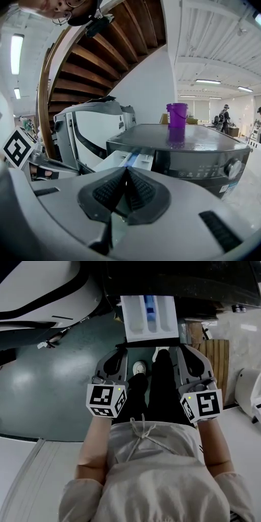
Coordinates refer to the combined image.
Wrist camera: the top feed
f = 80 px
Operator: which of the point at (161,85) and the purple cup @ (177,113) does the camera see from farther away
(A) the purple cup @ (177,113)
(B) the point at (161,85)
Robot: (B) the point at (161,85)
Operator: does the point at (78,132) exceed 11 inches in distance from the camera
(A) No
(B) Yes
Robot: (B) Yes
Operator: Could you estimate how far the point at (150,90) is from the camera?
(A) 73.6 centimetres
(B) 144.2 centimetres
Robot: (B) 144.2 centimetres
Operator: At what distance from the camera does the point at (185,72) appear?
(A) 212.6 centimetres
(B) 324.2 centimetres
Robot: (A) 212.6 centimetres
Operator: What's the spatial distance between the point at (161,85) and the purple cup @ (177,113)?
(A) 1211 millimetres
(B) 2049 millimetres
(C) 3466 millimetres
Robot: (A) 1211 millimetres
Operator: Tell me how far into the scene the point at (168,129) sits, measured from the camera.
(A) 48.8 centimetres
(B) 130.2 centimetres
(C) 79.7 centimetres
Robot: (A) 48.8 centimetres
